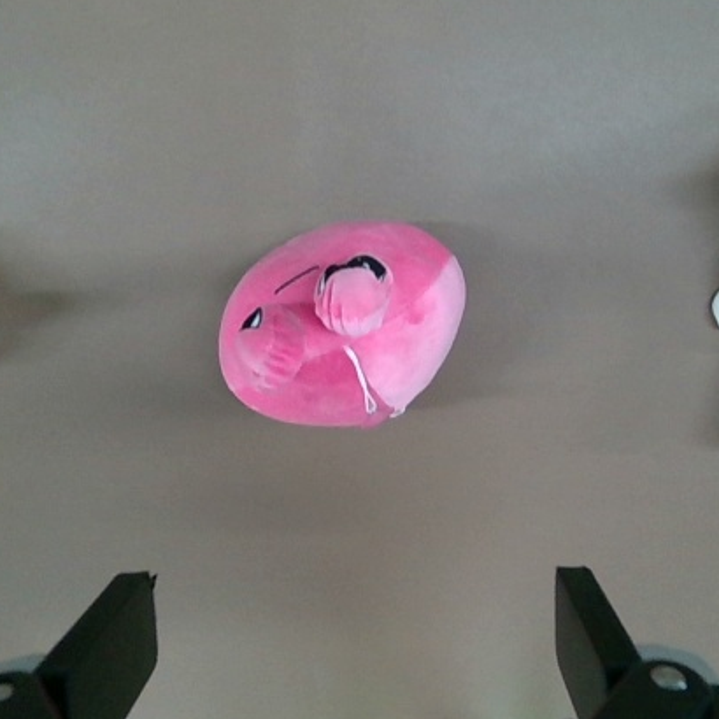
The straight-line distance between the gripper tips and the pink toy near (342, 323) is 0.233 m.
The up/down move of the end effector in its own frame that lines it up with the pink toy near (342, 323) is 0.040 m up.
